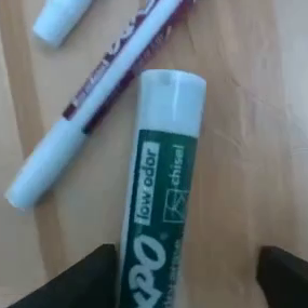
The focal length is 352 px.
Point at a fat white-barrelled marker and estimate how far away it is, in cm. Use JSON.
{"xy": [155, 228], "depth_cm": 8.0}
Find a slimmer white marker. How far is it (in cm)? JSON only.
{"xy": [95, 103], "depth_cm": 9.2}
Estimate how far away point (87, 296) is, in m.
0.075
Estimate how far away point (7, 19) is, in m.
0.098
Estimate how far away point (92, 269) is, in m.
0.085
